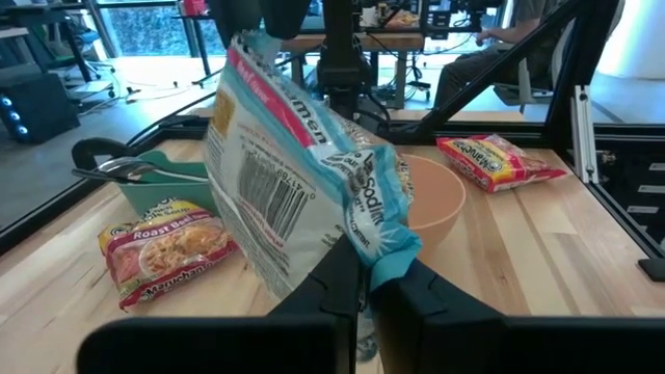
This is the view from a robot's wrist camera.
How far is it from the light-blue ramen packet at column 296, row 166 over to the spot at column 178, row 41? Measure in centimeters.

around 545.3cm

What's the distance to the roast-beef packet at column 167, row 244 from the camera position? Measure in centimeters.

around 32.9cm

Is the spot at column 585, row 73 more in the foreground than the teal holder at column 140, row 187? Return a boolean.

false

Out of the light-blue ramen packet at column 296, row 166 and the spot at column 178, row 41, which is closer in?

the light-blue ramen packet at column 296, row 166

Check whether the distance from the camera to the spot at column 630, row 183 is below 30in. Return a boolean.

true

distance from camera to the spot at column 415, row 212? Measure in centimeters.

around 39.9cm

